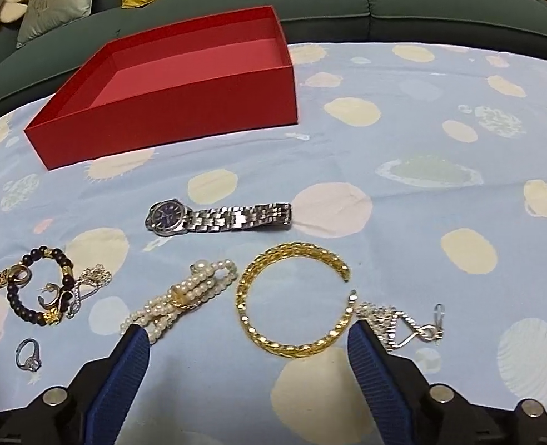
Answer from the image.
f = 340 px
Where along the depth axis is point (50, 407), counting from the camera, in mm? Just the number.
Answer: 60
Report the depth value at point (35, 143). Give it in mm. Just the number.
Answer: 249
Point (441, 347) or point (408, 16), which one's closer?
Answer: point (441, 347)
